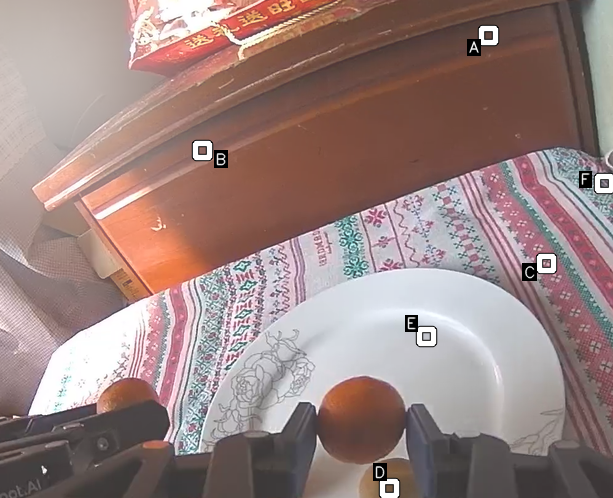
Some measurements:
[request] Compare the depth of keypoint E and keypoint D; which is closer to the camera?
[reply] Keypoint D, I think.
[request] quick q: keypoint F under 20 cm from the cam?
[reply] nope
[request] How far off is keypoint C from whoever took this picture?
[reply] Its depth is about 25.6 cm.
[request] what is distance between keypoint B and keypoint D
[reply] Roughly 28.5 cm in a straight line.
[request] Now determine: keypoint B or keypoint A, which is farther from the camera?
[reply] It would be keypoint B.
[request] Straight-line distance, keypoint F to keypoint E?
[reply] My estimate is 18.4 cm.
